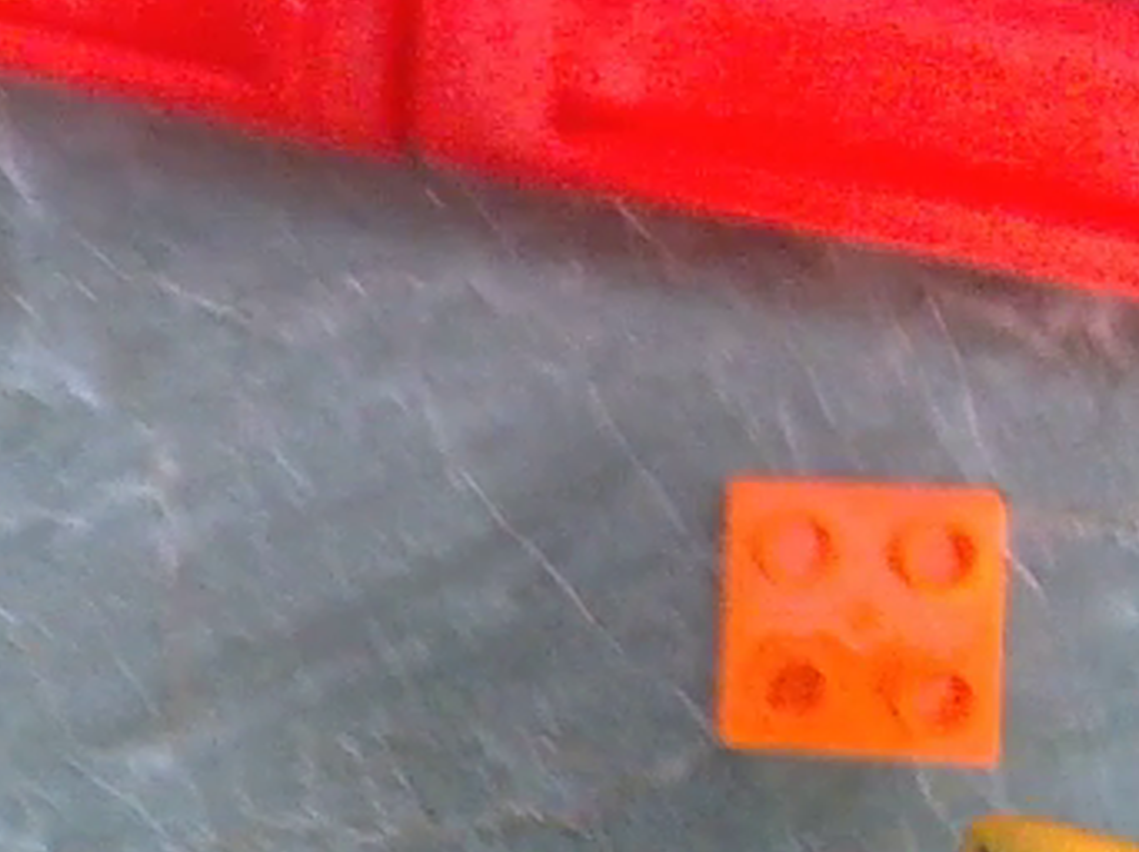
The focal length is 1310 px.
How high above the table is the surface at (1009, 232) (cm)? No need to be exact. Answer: Roughly 3 cm.
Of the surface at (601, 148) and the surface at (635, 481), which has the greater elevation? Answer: The surface at (601, 148).
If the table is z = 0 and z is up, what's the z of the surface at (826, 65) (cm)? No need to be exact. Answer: Roughly 4 cm.
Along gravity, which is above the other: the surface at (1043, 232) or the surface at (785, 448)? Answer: The surface at (1043, 232).
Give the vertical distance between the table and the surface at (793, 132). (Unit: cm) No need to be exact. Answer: Roughly 4 cm.
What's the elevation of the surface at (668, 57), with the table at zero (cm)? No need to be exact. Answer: Roughly 4 cm.
